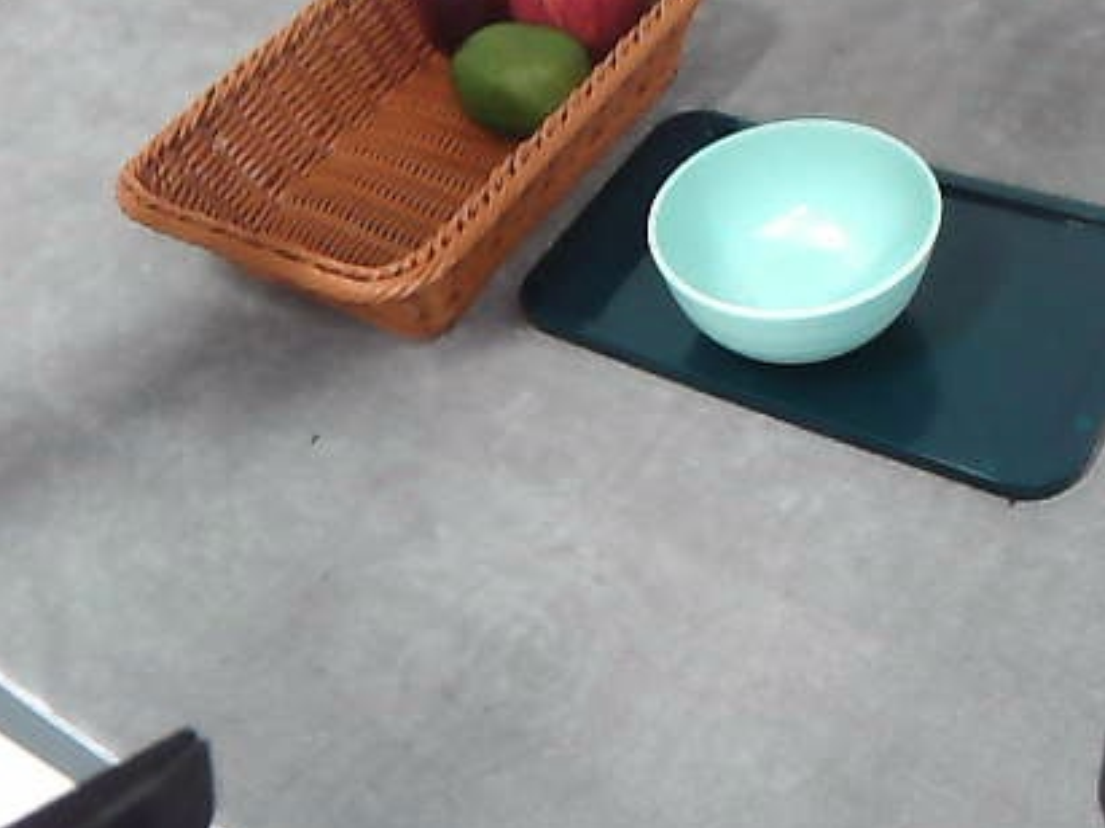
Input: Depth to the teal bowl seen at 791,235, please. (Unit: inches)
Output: approximately 21 inches
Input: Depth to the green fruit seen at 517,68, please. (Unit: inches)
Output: approximately 23 inches
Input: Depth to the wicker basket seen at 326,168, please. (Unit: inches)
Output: approximately 25 inches
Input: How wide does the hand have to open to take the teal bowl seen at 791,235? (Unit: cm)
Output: approximately 12 centimeters
